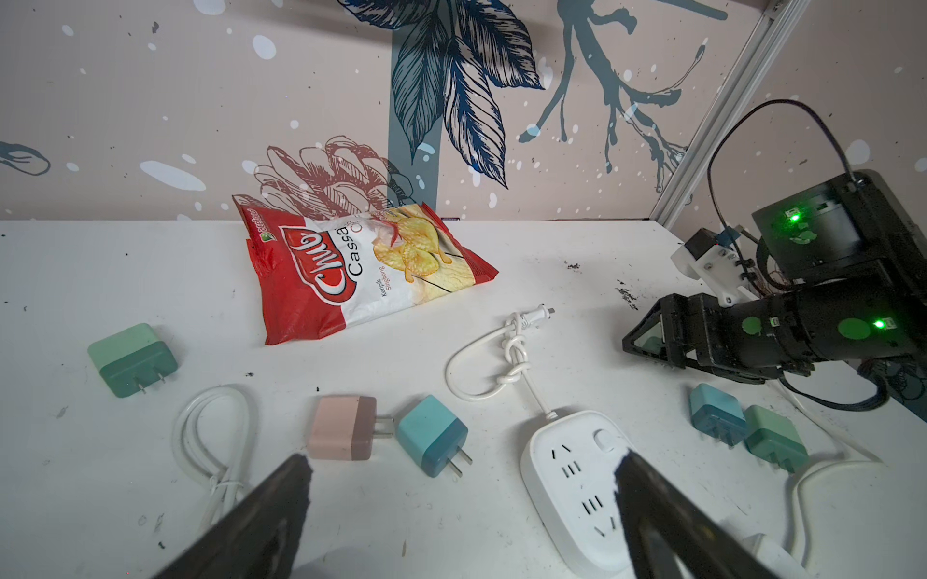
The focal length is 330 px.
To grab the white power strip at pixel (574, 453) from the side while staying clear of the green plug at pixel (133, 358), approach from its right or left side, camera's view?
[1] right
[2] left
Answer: 1
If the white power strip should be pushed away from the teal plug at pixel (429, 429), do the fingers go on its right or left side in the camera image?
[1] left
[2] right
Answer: 1
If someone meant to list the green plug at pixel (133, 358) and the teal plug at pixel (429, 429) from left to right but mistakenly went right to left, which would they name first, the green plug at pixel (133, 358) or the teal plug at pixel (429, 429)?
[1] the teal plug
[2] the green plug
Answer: 1
